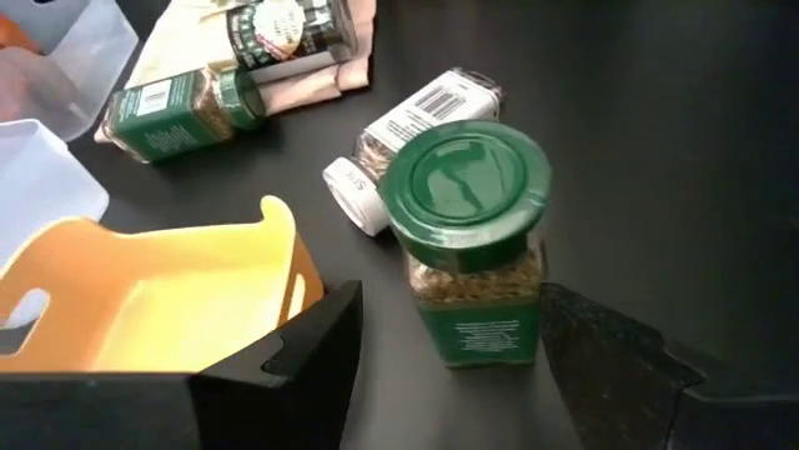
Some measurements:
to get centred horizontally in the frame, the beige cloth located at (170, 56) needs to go right.
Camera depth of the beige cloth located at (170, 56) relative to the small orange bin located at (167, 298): farther.
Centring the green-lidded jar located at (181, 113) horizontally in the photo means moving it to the right.
